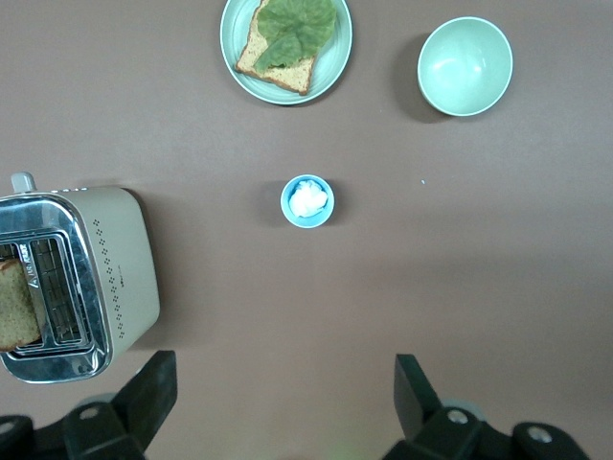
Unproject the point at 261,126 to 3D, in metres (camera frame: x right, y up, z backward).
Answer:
(-0.078, 0.174, -0.597)

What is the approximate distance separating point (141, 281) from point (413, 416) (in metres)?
0.543

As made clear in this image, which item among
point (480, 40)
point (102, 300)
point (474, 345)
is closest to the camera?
point (102, 300)

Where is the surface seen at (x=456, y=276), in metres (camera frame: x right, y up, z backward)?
(0.250, -0.072, -0.631)

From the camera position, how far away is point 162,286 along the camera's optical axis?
2.119ft

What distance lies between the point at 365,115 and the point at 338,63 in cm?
8.8

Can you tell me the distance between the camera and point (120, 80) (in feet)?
1.934

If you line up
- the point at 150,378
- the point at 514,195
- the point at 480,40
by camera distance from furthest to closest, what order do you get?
1. the point at 514,195
2. the point at 480,40
3. the point at 150,378

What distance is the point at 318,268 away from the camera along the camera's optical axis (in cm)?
63.5

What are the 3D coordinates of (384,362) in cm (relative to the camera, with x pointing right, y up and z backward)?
(13.4, -22.9, -66.0)

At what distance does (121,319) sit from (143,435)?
44.4 centimetres

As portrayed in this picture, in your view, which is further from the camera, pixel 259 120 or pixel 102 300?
pixel 259 120

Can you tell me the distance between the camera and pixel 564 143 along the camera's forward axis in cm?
59.0

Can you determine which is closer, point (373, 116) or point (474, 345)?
point (373, 116)

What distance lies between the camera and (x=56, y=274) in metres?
0.473

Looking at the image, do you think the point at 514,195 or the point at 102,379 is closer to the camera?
the point at 514,195

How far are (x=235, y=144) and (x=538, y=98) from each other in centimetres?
48.7

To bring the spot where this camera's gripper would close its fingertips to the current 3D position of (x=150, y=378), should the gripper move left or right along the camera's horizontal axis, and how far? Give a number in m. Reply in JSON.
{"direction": "left", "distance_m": 0.044}

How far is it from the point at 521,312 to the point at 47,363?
73.3 centimetres

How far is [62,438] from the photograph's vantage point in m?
0.098

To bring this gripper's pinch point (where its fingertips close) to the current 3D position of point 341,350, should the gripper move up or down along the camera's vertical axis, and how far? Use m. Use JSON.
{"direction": "down", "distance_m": 0.144}

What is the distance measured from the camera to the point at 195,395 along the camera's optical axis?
0.680m

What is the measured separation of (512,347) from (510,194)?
0.888ft

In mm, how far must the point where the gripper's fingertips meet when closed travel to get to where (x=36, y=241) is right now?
445

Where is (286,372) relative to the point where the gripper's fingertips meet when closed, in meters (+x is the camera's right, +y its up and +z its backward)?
(-0.031, -0.187, -0.504)

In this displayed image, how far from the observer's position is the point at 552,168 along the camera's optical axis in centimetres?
59.7

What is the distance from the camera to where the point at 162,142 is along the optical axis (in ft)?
1.984
